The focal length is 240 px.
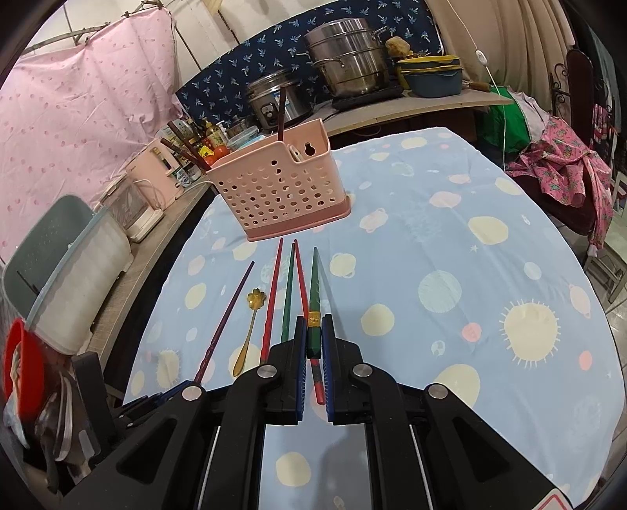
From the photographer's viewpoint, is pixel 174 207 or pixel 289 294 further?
pixel 174 207

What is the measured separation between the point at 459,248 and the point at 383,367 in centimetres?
15.7

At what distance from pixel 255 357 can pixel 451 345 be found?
205mm

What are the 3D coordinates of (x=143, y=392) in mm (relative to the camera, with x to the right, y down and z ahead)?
(-274, 204, 274)

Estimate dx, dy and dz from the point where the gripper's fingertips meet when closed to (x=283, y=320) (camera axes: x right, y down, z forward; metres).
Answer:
(-0.037, 0.028, 0.141)

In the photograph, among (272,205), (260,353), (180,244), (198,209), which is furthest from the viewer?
(198,209)

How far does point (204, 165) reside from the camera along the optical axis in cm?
32.1

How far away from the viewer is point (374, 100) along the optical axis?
0.73 metres

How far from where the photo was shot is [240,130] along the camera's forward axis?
3.460 ft

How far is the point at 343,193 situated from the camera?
35.7cm

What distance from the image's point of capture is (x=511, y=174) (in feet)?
2.13

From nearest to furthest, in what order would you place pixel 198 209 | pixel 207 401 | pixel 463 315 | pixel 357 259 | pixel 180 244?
pixel 207 401 < pixel 463 315 < pixel 357 259 < pixel 180 244 < pixel 198 209

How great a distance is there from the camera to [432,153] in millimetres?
403

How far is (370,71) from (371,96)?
0.350 feet

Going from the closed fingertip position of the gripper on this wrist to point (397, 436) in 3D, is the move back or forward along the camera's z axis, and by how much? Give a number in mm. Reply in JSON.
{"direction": "back", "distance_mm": 81}

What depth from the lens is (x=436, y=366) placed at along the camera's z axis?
17.7cm

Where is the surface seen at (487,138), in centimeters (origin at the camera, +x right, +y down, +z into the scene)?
(66.3, -48.3, 66.6)

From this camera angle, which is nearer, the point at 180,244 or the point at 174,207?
the point at 180,244

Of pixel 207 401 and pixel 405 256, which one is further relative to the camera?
pixel 405 256

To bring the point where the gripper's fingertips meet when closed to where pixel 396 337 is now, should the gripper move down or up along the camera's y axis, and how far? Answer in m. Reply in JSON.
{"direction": "down", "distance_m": 0.032}

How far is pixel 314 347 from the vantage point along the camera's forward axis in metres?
0.11

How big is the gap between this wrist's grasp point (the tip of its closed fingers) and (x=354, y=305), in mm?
132

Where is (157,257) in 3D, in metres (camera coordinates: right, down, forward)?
(-0.384, -0.016, 0.505)

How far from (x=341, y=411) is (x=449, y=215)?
0.962 feet

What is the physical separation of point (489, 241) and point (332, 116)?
2.540ft

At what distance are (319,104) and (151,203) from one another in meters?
0.95

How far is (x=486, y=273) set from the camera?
8.24 inches
